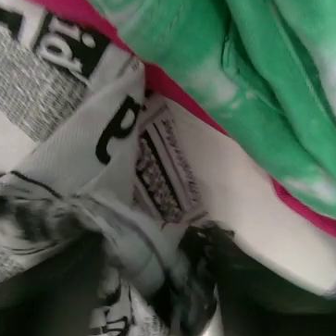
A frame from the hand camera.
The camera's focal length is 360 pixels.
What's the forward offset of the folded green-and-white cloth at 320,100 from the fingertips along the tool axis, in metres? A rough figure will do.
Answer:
0.02 metres.
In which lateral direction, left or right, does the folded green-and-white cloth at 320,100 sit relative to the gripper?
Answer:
Right.
